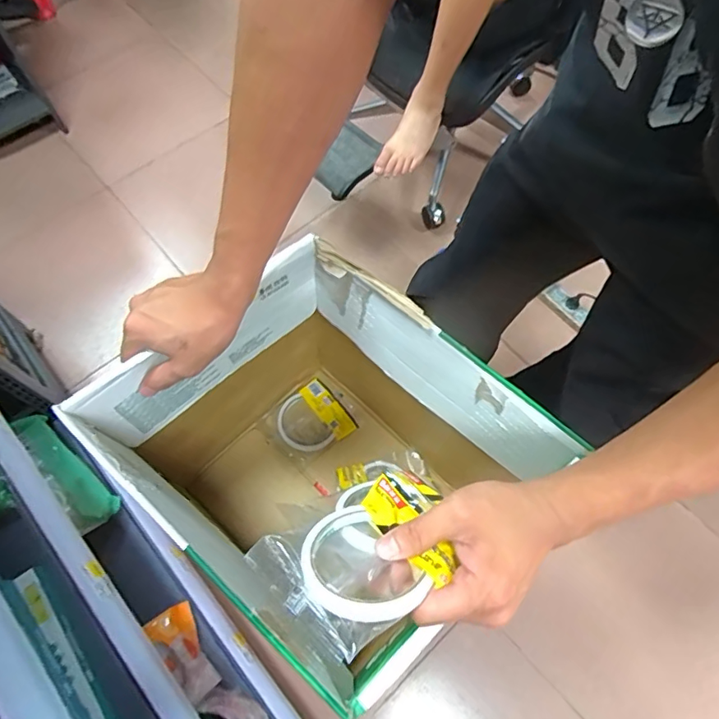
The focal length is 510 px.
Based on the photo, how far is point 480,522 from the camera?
1.098 ft

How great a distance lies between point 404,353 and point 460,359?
0.237 ft

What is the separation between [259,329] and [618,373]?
430mm

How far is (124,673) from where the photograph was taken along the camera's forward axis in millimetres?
638

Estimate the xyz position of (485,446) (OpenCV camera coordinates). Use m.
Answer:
(0.134, 0.093, 0.544)

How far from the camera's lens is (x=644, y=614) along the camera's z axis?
1.11 metres

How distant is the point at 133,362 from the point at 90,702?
0.44 m

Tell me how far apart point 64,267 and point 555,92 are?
57.40 inches

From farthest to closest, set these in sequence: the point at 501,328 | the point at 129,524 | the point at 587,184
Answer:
the point at 129,524
the point at 501,328
the point at 587,184

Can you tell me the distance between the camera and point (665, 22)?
19.9 cm

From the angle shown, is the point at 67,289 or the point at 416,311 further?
the point at 67,289

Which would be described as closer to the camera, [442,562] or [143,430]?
[442,562]

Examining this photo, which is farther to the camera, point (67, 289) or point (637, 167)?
point (67, 289)

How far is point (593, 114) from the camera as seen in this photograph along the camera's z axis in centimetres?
48.2

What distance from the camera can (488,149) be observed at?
5.232 feet

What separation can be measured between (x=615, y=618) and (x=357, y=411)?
0.81 metres

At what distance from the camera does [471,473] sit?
0.71 meters

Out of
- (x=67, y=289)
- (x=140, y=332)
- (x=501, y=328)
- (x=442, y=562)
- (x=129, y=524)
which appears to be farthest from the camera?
(x=67, y=289)

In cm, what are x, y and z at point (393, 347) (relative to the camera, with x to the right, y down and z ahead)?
(3.5, -1.3, 53.2)

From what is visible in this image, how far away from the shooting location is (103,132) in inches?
65.64

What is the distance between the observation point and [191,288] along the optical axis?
0.43m

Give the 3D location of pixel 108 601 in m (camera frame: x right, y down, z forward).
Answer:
(-0.332, 0.321, 0.678)

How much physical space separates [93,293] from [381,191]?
3.032 feet
